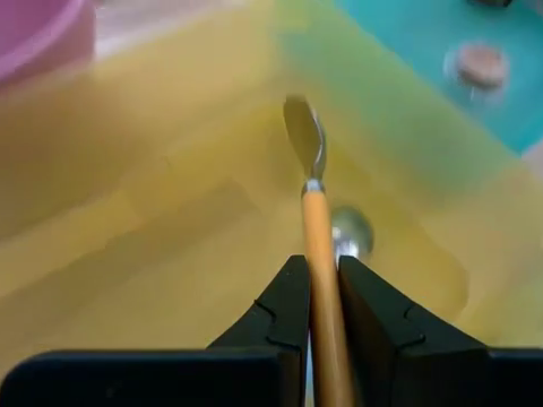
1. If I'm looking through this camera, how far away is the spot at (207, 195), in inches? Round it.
The camera is 8 inches from the spot at (207, 195).
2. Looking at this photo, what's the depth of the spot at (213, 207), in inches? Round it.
8 inches.
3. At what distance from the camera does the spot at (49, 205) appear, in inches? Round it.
I'd say 7 inches.
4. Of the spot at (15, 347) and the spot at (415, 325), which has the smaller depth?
The spot at (415, 325) sits closer.
